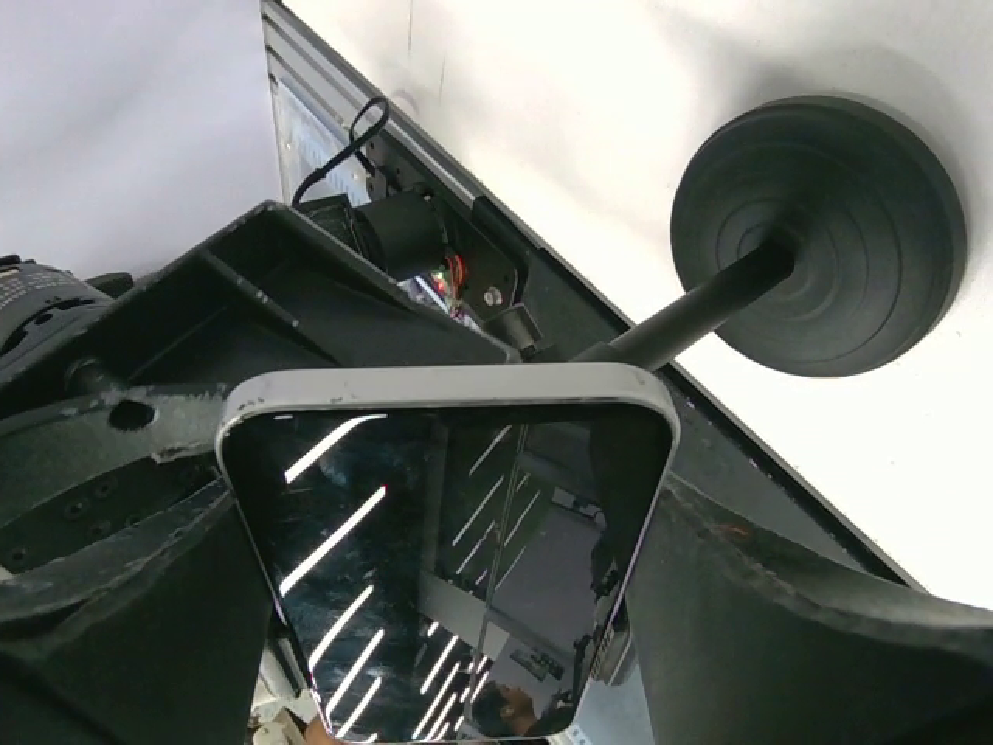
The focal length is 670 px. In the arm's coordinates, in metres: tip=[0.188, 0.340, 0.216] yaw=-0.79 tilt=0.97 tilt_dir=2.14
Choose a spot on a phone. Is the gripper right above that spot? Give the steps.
Phone: at (446, 488)
Spot straight below the gripper: (904, 228)
Offset right in the picture ~ 0.023 m (measured in the arm's xy plane; from this camera angle, the point appears left of the landing spot)
Offset up in the picture ~ 0.023 m (measured in the arm's xy plane; from this camera angle, the point appears below the landing spot)
Picture right, in the arm's axes = (cos(yaw), sin(yaw)) = (cos(-0.79), sin(-0.79)) = (0.704, -0.710)
Picture up, in the arm's axes = (-sin(yaw), cos(yaw)) = (0.710, 0.704)
Move = offset right * picture right + offset up * picture up = 0.023 * (0.704, -0.710) + 0.023 * (0.710, 0.704) = (0.033, 0.000) m
New position = tip + move = (0.188, 0.340) + (0.033, 0.000) = (0.221, 0.340) m
Length of the move = sqrt(0.033**2 + 0.000**2) = 0.033 m
Lined up (within 0.02 m)? 0.033 >= 0.02, so no
